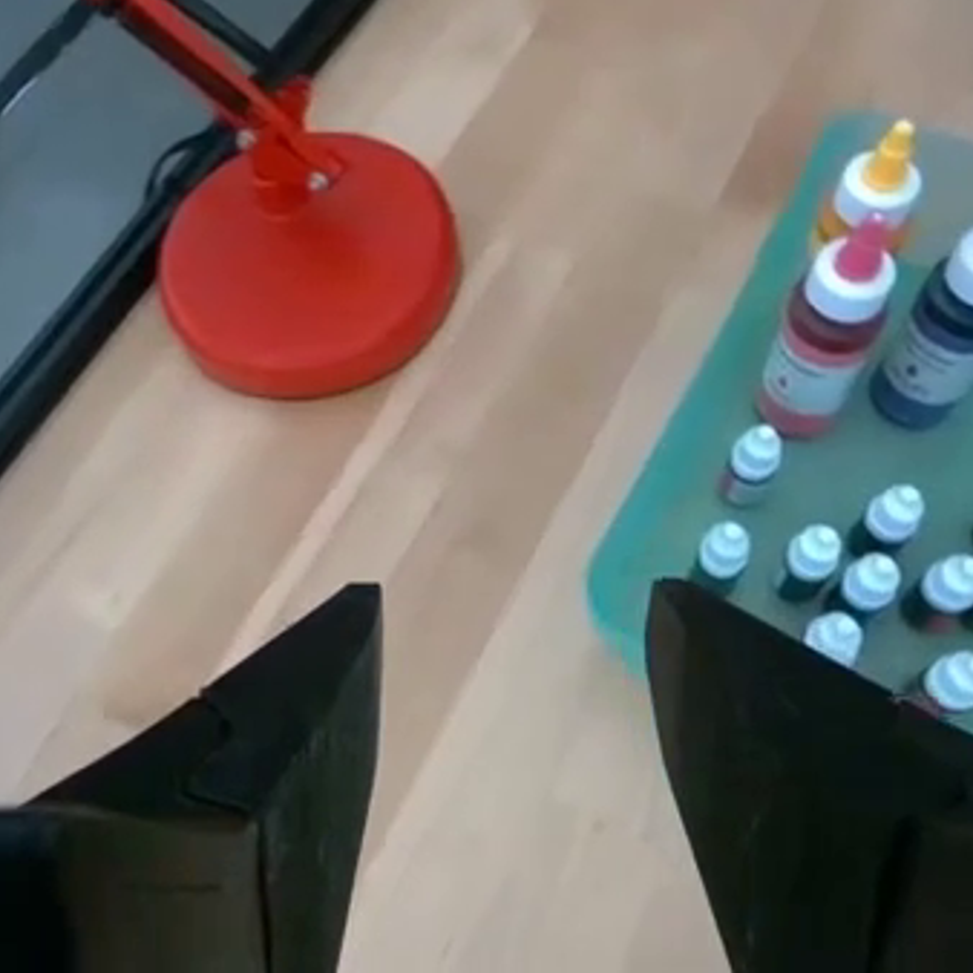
**I need to know whether the food coloring bottle located at (971,300) is less than 10 centimetres from the hand's fingertips. Reply YES or NO.**
NO

